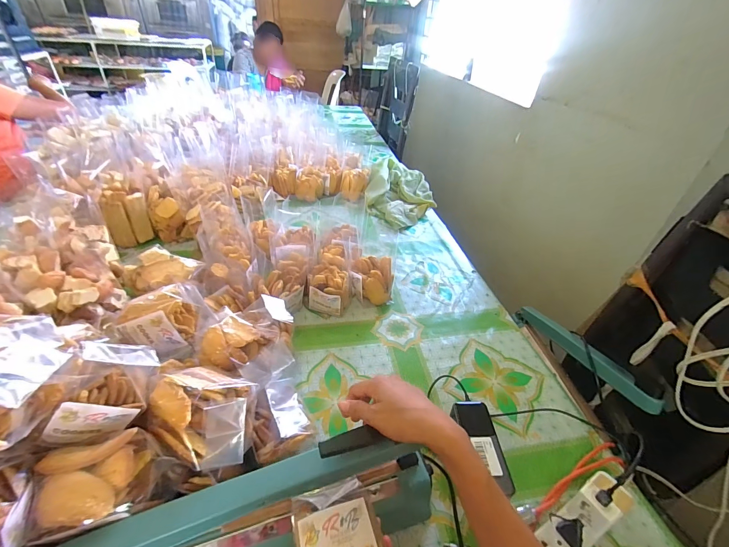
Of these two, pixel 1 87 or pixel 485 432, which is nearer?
pixel 485 432

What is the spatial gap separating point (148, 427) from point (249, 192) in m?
0.704

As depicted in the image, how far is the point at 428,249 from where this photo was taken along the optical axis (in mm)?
956

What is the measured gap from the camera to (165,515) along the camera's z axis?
12.86 inches

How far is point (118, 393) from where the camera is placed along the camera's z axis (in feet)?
1.270

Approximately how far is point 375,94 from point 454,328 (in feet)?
7.472

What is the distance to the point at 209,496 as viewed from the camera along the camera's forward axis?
340mm

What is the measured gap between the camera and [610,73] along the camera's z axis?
0.962m

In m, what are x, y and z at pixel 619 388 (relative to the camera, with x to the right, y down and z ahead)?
(0.474, 0.213, 0.616)

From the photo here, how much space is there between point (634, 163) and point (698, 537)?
2.601ft

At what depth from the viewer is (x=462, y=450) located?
30.2cm

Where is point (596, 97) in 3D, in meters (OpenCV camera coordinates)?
(0.710, -0.539, 1.017)

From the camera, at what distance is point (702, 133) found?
0.661 meters

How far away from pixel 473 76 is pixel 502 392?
1667 mm

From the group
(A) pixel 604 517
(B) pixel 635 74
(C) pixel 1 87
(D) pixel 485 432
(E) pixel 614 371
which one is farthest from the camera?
(C) pixel 1 87

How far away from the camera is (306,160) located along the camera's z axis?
3.569 ft

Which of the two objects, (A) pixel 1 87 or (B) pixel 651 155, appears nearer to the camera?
(B) pixel 651 155

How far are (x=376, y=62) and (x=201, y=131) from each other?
5.633 ft

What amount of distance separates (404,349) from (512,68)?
5.011 feet

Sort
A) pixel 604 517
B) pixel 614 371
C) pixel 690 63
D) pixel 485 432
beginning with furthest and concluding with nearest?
pixel 690 63 > pixel 614 371 > pixel 485 432 > pixel 604 517

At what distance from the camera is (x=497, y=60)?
1.618 meters

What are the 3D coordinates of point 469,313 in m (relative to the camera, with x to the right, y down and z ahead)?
(0.235, 0.089, 0.744)

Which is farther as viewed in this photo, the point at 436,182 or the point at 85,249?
the point at 436,182
